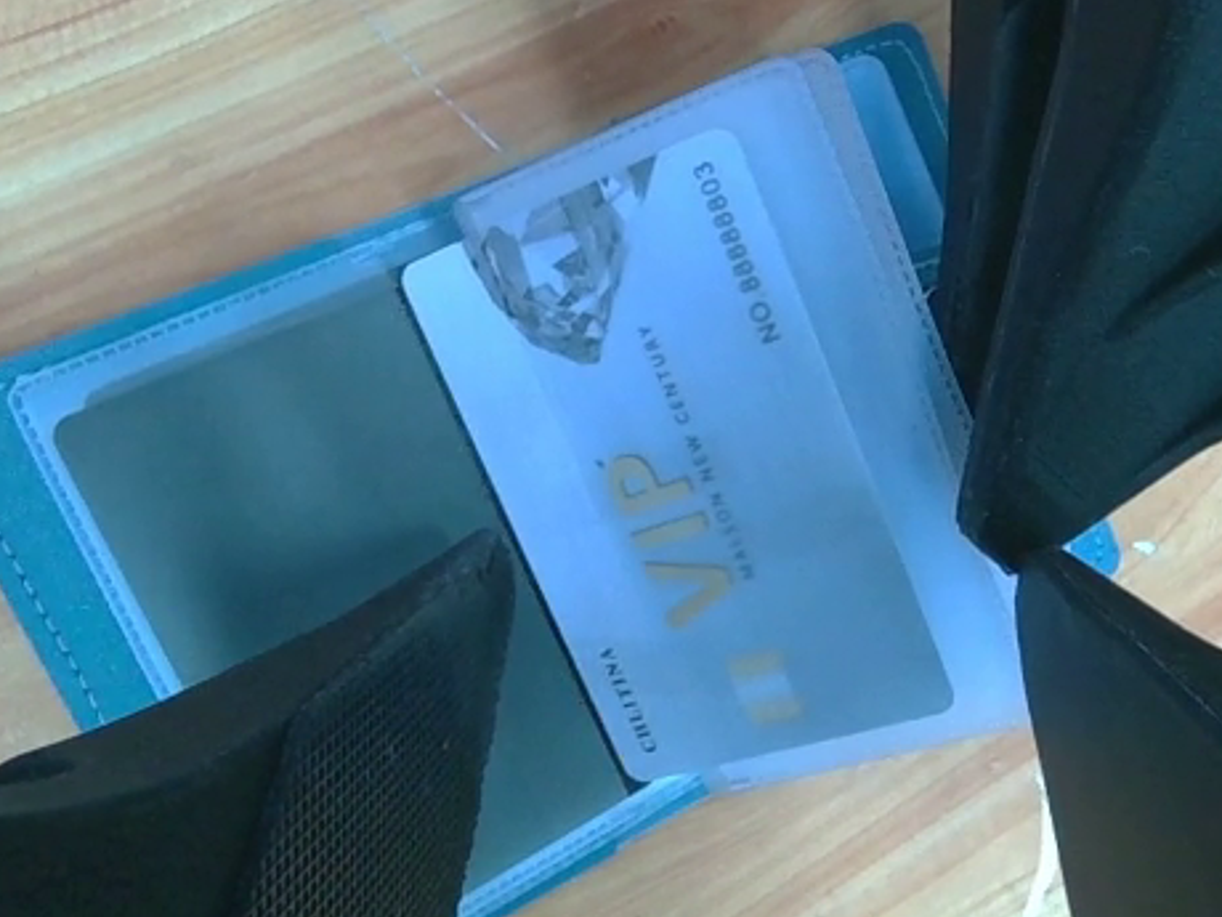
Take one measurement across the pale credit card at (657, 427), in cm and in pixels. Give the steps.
Real size ≈ 8.3 cm
Endpoints: (560, 183), (786, 748)
Apparent size = √((786 − 560)² + (748 − 183)²) = 609 px
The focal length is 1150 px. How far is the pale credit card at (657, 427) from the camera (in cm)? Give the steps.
Distance = focal length × real size ÷ apparent size = 1150 × 8.3 ÷ 609 = 15.7 cm
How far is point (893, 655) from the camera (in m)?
0.152
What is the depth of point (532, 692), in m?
0.170
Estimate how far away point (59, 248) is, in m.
0.158
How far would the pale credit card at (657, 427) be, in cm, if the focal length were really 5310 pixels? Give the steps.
Distance = focal length × real size ÷ apparent size = 5310 × 8.3 ÷ 609 = 72.4 cm
